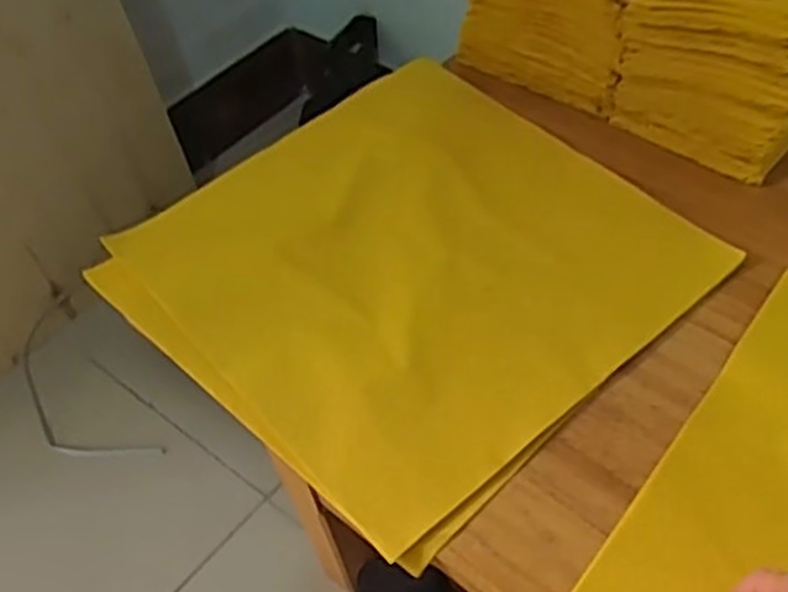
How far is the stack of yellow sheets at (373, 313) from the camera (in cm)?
53.5
